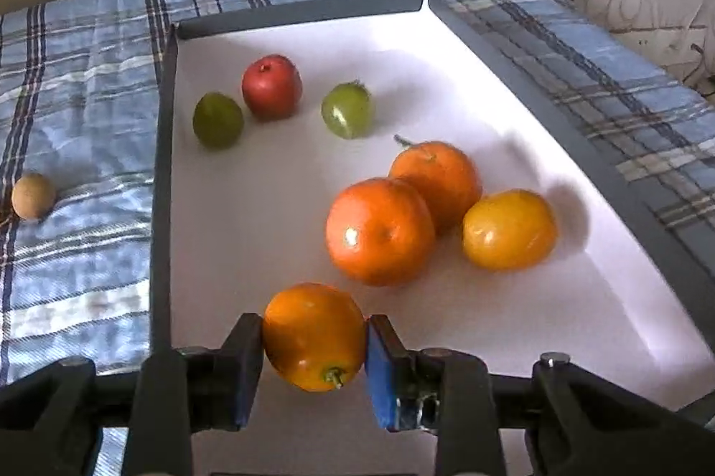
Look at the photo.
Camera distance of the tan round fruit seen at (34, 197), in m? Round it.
roughly 0.25 metres

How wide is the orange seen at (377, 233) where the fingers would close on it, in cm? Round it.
roughly 4 centimetres

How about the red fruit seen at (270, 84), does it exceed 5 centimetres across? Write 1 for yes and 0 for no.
0

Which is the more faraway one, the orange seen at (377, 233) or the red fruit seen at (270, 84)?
the red fruit

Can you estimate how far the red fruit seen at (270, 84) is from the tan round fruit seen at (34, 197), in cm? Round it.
roughly 14 centimetres

